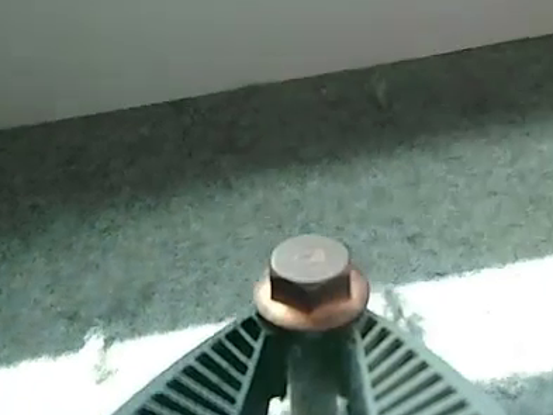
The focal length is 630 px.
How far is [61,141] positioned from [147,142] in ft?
0.210

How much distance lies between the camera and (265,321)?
0.388ft

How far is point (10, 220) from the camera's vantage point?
1.399 feet

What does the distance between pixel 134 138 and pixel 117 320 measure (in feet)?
0.508

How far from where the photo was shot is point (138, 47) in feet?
1.511

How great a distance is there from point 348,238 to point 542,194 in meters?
0.124

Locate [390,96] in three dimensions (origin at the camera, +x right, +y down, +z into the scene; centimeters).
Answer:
(8.4, -8.2, 46.6)

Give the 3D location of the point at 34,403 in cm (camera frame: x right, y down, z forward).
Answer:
(-12.2, 9.9, 33.4)

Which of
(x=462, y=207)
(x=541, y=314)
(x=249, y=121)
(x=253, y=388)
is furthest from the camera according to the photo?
(x=249, y=121)

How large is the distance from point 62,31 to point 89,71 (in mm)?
33

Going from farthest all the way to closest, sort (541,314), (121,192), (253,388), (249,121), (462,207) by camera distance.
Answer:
(249,121) > (121,192) > (462,207) > (541,314) > (253,388)

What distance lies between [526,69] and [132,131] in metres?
0.296

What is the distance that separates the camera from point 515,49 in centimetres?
48.4

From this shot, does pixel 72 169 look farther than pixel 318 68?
No

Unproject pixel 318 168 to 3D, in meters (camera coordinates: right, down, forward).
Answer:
(0.028, -0.026, 0.424)

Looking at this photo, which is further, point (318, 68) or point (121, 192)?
point (318, 68)

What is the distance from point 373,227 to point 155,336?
141 mm

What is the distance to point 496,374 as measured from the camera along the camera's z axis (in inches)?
12.18

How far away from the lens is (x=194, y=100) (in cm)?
49.1

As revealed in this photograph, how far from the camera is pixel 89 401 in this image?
13.02 inches

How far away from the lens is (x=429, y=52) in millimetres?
492

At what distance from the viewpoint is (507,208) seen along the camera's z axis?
37.9 centimetres

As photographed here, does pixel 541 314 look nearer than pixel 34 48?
Yes
